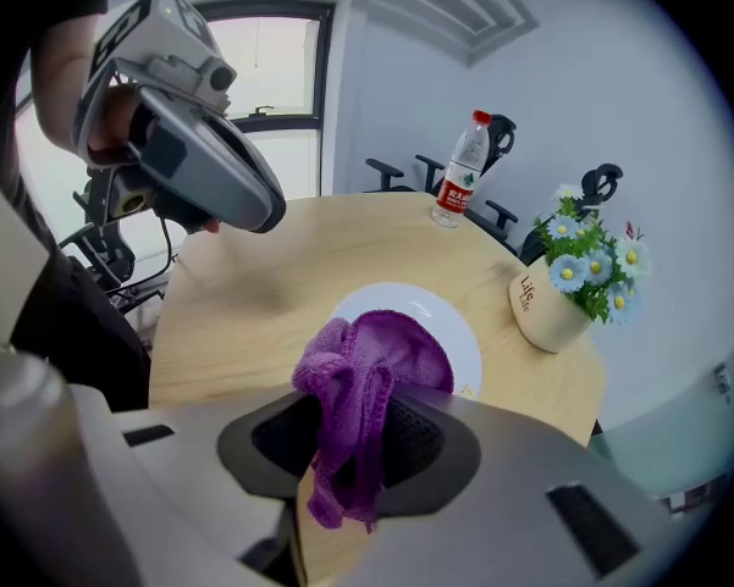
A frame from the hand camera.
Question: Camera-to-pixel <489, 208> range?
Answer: approx. 1190 mm

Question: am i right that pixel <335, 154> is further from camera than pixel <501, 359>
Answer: yep

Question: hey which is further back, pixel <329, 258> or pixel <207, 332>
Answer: pixel <329, 258>

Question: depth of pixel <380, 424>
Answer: approx. 78 mm

